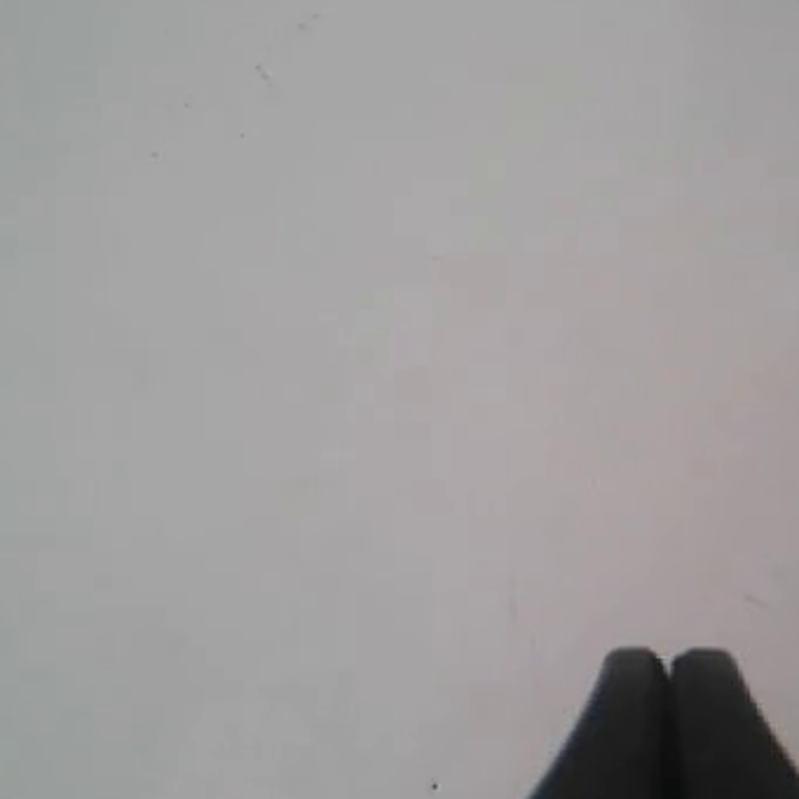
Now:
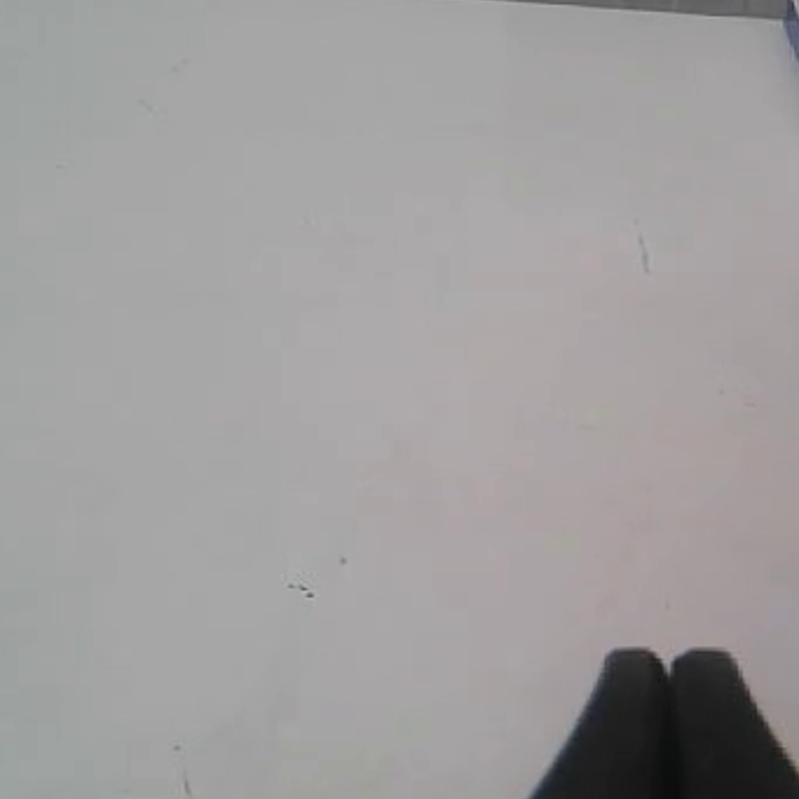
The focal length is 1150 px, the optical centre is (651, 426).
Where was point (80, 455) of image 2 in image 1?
[137, 581]
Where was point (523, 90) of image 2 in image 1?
[710, 80]
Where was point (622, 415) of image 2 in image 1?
[797, 580]
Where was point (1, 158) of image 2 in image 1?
[102, 137]
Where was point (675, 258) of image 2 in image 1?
out of view
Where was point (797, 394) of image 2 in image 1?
out of view
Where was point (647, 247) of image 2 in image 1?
out of view
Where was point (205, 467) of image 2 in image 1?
[281, 614]
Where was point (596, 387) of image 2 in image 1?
[768, 532]
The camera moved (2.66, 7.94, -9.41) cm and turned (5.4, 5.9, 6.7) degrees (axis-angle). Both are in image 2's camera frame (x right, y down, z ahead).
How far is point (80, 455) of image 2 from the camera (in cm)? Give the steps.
Match in image 1: (137, 581)
Lens distortion: small
Without the rotation = (137, 581) rotated by (-5.4, -5.9, -6.7) degrees = (6, 776)
Parallax in y = 776 - 455 = 321 px
Pixels from centre = 776 - 426 = 350 px
Depth = (focal length * move down - pixels from centre * move ahead) / parallax = (1150 * 7.94 - 350 * (-9.41)) / 321 = (9131 - (-3293.5)) / 321 = 12424.5 / 321 = 38.7 cm
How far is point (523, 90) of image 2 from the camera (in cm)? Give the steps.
Match in image 1: (710, 80)
Lens distortion: small
Without the rotation = (710, 80) rotated by (-5.4, -5.9, -6.7) degrees = (558, 197)
Parallax in y = 197 - 90 = 107 px
Pixels from centre = 197 - 426 = -229 px
Depth = (focal length * move down - pixels from centre * move ahead) / parallax = (1150 * 7.94 - (-229) * (-9.41)) / 107 = (9131 - 2154.89) / 107 = 6976.11 / 107 = 65.2 cm
